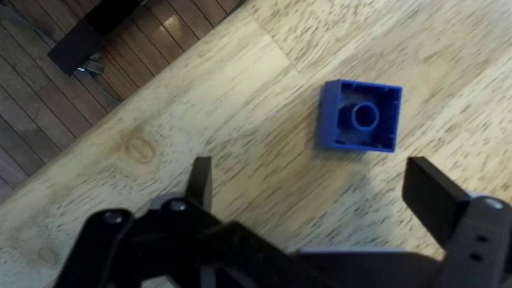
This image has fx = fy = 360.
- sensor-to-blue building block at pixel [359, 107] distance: 17 cm
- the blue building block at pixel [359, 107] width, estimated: 4 cm
